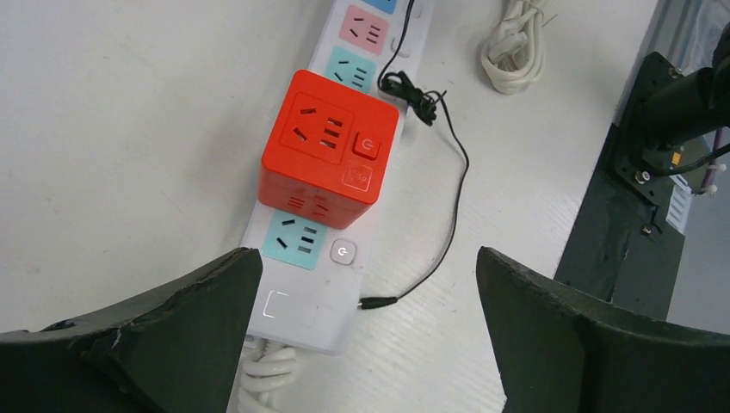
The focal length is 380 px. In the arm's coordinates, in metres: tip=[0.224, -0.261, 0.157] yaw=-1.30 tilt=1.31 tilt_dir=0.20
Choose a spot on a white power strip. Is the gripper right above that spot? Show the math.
White power strip: at (292, 311)
Going straight down, the gripper lands at: (328, 297)
Gap right in the picture: about -0.021 m
Gap up in the picture: about -0.010 m
Picture right, in the arm's axes = (cos(yaw), sin(yaw)) = (cos(-1.30), sin(-1.30)) = (0.267, -0.964)
Picture up, in the arm's axes = (-sin(yaw), cos(yaw)) = (0.964, 0.267)
Move = gap right * picture right + gap up * picture up = -0.021 * (0.267, -0.964) + (-0.010) * (0.964, 0.267) = (-0.015, 0.018) m
Goal = tip + move = (0.224, -0.261) + (-0.015, 0.018) = (0.209, -0.243) m
Length of the move = sqrt((-0.015)^2 + 0.018^2) = 0.023 m
Lined up (within 0.02 m)? 0.023 >= 0.02, so no
